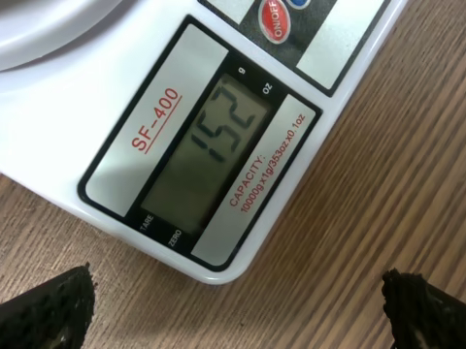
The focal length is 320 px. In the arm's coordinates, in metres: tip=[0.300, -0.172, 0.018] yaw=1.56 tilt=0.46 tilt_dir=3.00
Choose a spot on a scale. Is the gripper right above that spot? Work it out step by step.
Scale: at (159, 126)
Going straight down, the gripper lands at: (242, 272)
Offset right in the image: about -0.028 m
Offset up in the image: about 0.049 m
Image right, in the arm's axes = (cos(yaw), sin(yaw)) = (cos(1.56), sin(1.56)) = (0.011, 1.000)
Image up, in the arm's axes = (-sin(yaw), cos(yaw)) = (-1.000, 0.011)
Move = offset right * image right + offset up * image up = -0.028 * (0.011, 1.000) + 0.049 * (-1.000, 0.011) = (-0.049, -0.027) m
New position = tip + move = (0.300, -0.172) + (-0.049, -0.027) = (0.251, -0.199) m
Distance to move = sqrt((-0.049)^2 + (-0.027)^2) = 0.056 m
Lined up (within 0.02 m)? 0.056 >= 0.02, so no
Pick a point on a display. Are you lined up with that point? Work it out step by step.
Display: at (221, 134)
Going straight down, the gripper lands at: (242, 272)
Offset right in the image: about -0.008 m
Offset up in the image: about 0.047 m
Image right, in the arm's axes = (cos(yaw), sin(yaw)) = (cos(1.56), sin(1.56)) = (0.011, 1.000)
Image up, in the arm's axes = (-sin(yaw), cos(yaw)) = (-1.000, 0.011)
Move = offset right * image right + offset up * image up = -0.008 * (0.011, 1.000) + 0.047 * (-1.000, 0.011) = (-0.047, -0.007) m
New position = tip + move = (0.300, -0.172) + (-0.047, -0.007) = (0.253, -0.179) m
Distance to move = sqrt((-0.047)^2 + (-0.007)^2) = 0.048 m
Lined up (within 0.02 m)? 0.048 >= 0.02, so no
